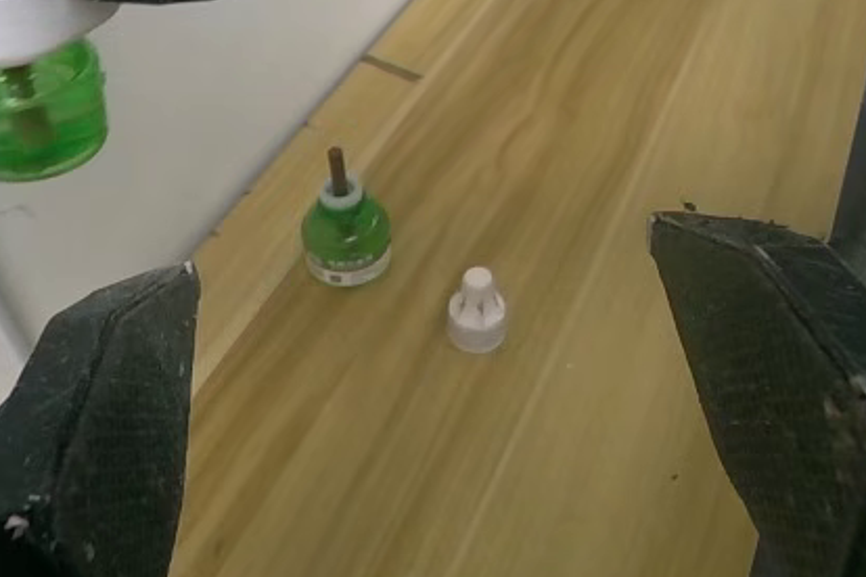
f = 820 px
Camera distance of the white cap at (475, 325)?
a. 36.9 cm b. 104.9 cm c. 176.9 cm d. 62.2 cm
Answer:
a
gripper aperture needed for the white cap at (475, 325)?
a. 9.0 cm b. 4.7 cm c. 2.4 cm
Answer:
c
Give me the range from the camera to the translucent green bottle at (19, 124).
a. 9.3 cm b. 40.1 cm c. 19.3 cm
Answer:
c
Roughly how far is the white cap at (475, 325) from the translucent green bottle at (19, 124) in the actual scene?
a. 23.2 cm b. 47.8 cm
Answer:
a
